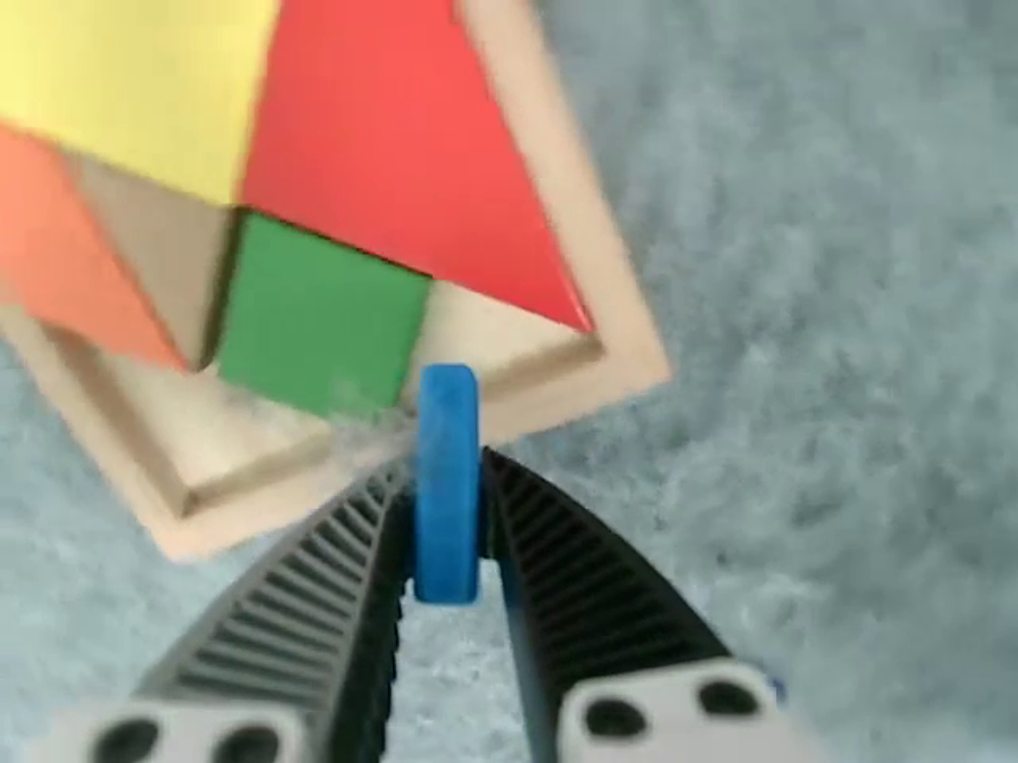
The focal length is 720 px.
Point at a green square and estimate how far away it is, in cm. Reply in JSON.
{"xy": [320, 318], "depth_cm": 13.8}
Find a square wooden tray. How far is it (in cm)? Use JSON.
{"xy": [613, 304], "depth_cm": 13.1}
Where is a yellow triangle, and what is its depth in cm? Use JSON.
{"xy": [145, 81], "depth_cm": 12.6}
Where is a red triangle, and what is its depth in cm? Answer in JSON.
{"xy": [400, 143], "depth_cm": 12.4}
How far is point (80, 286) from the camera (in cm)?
14.5
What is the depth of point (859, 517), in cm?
15.3
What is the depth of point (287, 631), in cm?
8.6
